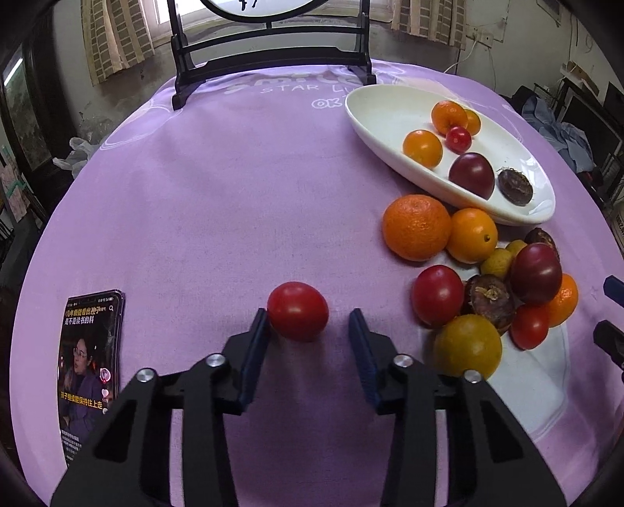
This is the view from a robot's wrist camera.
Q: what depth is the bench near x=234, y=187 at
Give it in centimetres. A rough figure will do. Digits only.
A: 18
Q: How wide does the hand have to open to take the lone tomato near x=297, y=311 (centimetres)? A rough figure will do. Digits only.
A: 3
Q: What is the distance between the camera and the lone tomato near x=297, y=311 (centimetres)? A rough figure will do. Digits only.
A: 11
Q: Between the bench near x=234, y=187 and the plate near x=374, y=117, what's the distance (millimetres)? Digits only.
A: 176
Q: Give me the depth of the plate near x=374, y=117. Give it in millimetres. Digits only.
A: 231
